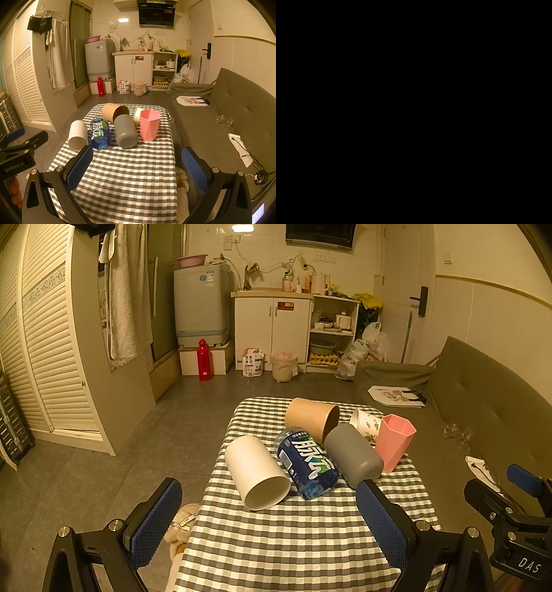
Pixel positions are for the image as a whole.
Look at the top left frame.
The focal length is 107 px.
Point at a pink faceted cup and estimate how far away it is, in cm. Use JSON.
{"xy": [149, 125], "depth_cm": 30.9}
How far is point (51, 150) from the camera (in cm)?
83.6
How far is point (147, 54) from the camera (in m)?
1.696
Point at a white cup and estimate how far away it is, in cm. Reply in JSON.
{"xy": [78, 136], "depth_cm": 28.1}
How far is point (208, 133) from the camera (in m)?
0.641
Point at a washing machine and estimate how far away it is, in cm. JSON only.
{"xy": [98, 60], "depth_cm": 167.8}
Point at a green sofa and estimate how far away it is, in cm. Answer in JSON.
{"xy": [198, 126], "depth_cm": 71.2}
